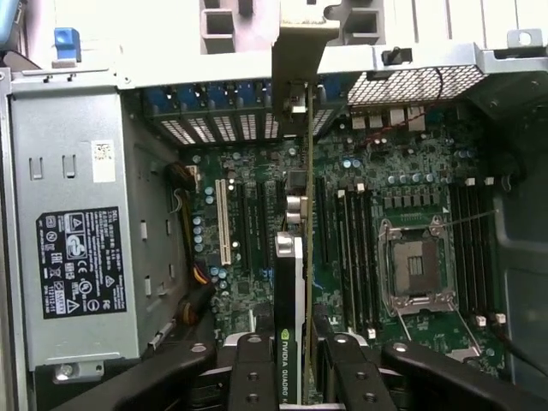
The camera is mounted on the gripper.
estimated 3D distance, the bare CPU socket at (415, 266) to point (220, 31) (millimetres) ... 323
estimated 3D distance, the gpu at (289, 343) to the power supply at (72, 258) (millimetres) ... 148
the bare CPU socket at (415, 266) range from camera (millimetres) ... 356
point (98, 274) z-depth (millimetres) ... 203
sensor-to-point (172, 250) distance (millimetres) ... 303
Euclidean distance point (128, 201) to point (98, 274) (millimetres) ... 47
estimated depth of the gpu at (289, 343) (millimetres) ... 132
point (64, 155) → point (214, 62) length (millimetres) ... 108
